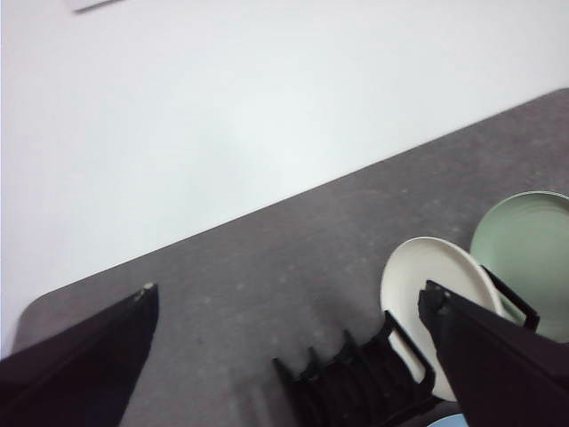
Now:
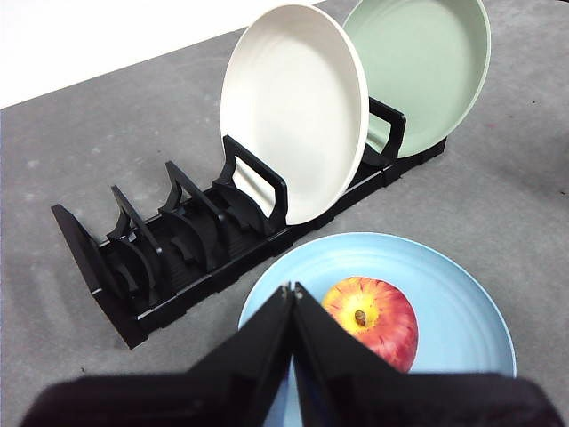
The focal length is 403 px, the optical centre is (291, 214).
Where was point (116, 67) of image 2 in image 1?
[291, 194]
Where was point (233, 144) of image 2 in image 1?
[393, 319]
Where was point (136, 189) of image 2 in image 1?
[314, 325]
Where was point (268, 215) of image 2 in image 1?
[417, 382]
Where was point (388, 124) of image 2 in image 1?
[524, 315]
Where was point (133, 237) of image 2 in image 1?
[317, 376]
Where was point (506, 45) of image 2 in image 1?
out of view
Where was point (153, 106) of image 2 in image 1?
[321, 240]
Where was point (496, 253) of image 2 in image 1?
out of view
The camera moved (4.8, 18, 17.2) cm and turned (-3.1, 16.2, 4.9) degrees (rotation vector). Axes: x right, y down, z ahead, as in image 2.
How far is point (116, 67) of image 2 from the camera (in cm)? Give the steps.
Match in image 1: (291, 194)
Lens distortion: small
Corrected for the turn = (291, 194) rotated by (3.1, -16.2, -4.9) degrees = (171, 176)
Parallax in y = 176 - 67 = 109 px
Pixels from centre = 176 - 214 = -38 px
Depth = (focal length · move down - pixels from centre · move ahead) / parallax = (403 · 18 - (-38) · 17.2) / 109 = (7254 - (-653.6)) / 109 = 7907.6 / 109 = 72.5 cm
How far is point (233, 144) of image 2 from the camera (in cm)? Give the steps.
Match in image 1: (393, 319)
Lens distortion: small
Corrected for the turn = (393, 319) rotated by (3.1, -16.2, -4.9) degrees = (284, 289)
Parallax in y = 289 - 144 = 145 px
Pixels from centre = 289 - 214 = 75 px
Depth = (focal length · move down - pixels from centre · move ahead) / parallax = (403 · 18 - 75 · 17.2) / 145 = (7254 - 1290) / 145 = 5964 / 145 = 41.1 cm
